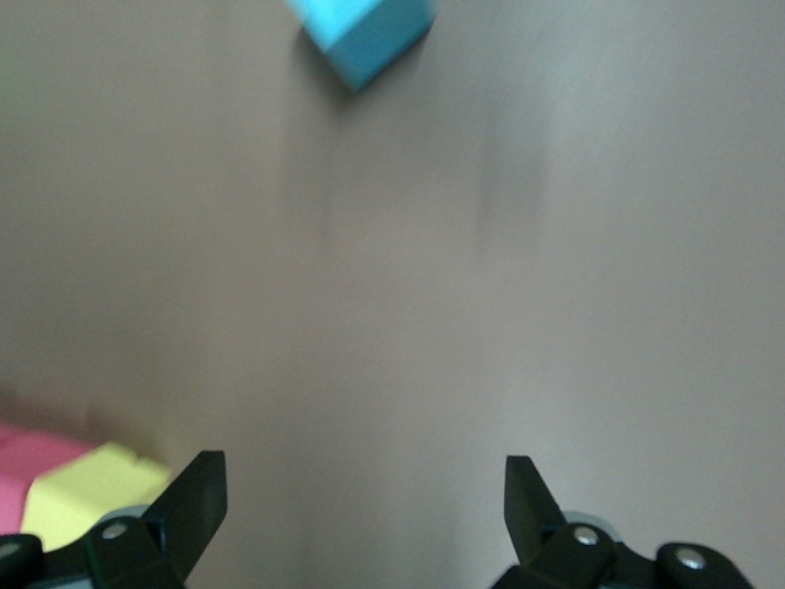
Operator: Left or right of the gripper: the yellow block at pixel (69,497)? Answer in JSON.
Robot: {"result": "left"}
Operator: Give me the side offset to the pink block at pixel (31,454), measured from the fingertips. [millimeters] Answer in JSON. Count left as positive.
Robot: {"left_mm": 263}
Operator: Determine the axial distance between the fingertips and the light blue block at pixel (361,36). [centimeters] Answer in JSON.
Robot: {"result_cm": 10.7}
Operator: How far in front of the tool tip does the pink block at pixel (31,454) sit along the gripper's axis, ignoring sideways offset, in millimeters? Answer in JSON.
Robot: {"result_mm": 183}
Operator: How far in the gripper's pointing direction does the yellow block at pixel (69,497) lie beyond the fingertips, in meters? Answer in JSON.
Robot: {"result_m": 0.140}
